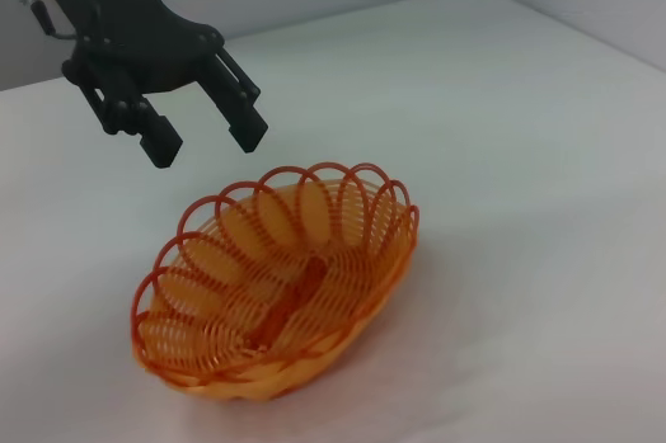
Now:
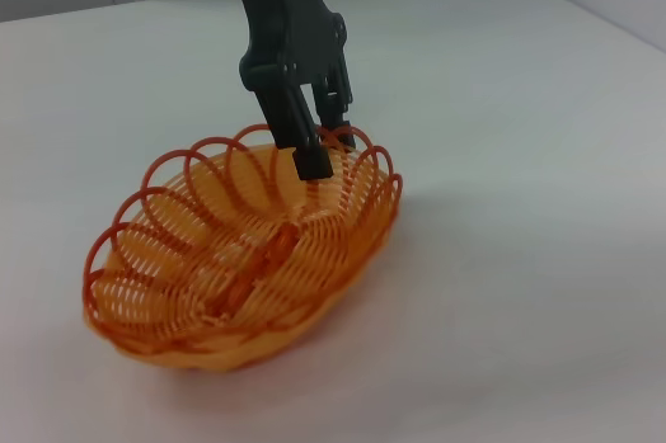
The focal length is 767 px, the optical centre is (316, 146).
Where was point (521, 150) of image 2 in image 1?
[532, 173]
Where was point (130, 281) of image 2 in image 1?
[172, 320]
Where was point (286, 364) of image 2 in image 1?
[322, 390]
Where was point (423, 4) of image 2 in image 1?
[430, 38]
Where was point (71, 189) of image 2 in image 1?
[108, 237]
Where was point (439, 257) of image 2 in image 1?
[460, 280]
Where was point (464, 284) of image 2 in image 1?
[486, 305]
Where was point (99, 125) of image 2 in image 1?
[130, 174]
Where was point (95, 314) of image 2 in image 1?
[144, 352]
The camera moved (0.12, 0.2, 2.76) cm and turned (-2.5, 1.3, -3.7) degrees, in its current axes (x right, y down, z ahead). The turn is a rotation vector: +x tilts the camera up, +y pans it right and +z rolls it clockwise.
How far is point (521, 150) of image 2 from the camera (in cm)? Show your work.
Same point in image 1: (532, 173)
Lens distortion: small
Corrected for the turn = (532, 173) rotated by (2.5, -1.3, 3.7) degrees = (512, 153)
Shift in x = 512 − 521 = -9 px, too small to triangulate
Estimated depth ≈ 51.0 cm
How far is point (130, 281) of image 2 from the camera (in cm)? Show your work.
Same point in image 1: (172, 320)
Lens distortion: small
Corrected for the turn = (172, 320) rotated by (2.5, -1.3, 3.7) degrees = (145, 276)
Shift in x = 145 − 130 = 15 px
Pixels from centre = 145 − 316 = -171 px
Depth = (focal length × move right − pixels from centre × move ahead) / shift = (767 × 0.12 − (-171) × 2.76) / 15 = (92.04 − (-471.96)) / 15 = 564 / 15 = 37.6 cm
